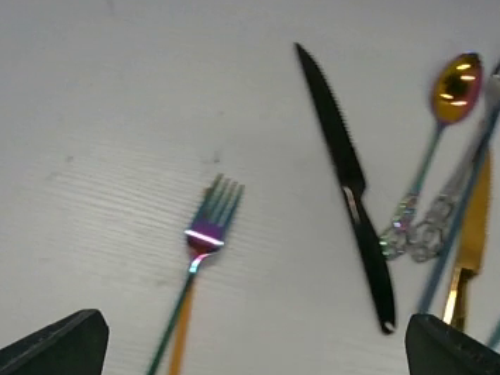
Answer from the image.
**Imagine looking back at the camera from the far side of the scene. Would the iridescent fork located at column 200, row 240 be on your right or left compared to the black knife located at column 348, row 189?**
Right

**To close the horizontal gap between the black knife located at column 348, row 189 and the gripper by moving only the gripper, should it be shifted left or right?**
Right

